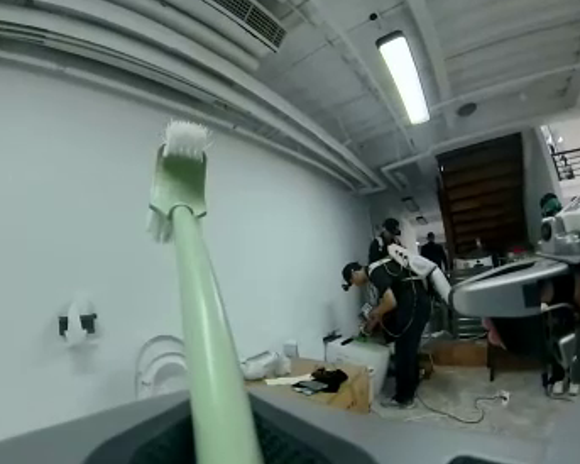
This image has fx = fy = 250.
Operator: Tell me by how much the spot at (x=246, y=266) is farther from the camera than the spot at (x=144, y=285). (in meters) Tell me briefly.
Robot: My estimate is 0.70 meters.
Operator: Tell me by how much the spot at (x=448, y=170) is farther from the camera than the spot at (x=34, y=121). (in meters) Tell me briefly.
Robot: My estimate is 3.01 meters.
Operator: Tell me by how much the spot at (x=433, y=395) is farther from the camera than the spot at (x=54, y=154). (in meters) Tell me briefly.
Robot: My estimate is 1.16 meters.
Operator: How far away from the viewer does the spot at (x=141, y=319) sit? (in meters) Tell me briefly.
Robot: Maybe 1.14 meters.
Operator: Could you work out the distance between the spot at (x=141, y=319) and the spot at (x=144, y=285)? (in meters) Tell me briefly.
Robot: It's about 0.19 meters.
